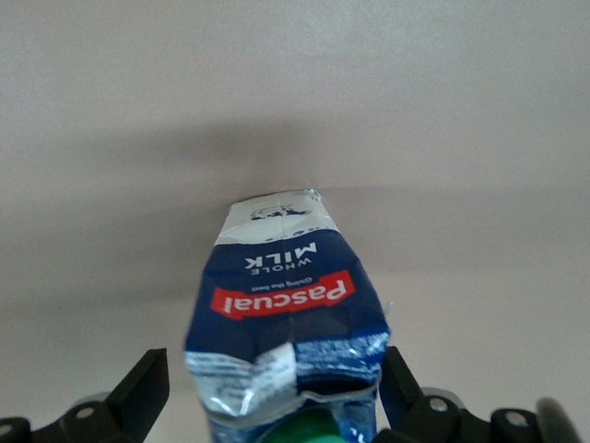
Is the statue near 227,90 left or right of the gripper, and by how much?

The camera can't see the statue from here.

